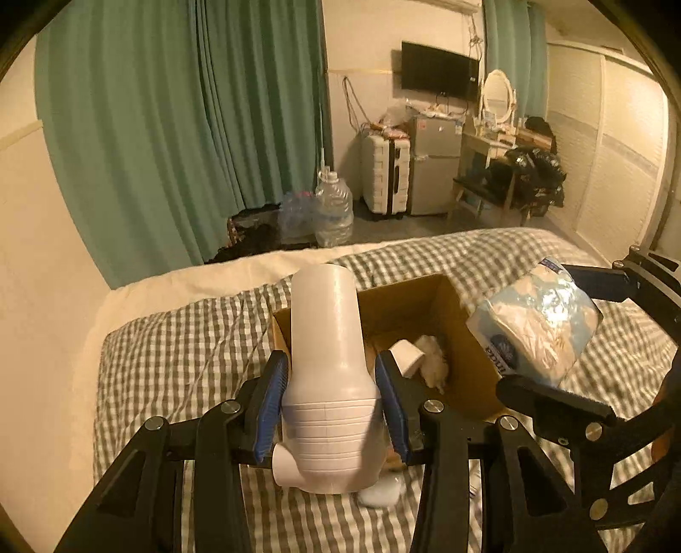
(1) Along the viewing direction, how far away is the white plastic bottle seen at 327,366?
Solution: 9.8 cm.
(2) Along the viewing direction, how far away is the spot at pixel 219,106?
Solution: 148.1 cm.
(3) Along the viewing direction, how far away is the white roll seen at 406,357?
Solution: 26.8 cm.
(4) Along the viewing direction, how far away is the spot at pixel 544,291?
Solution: 9.4 cm.
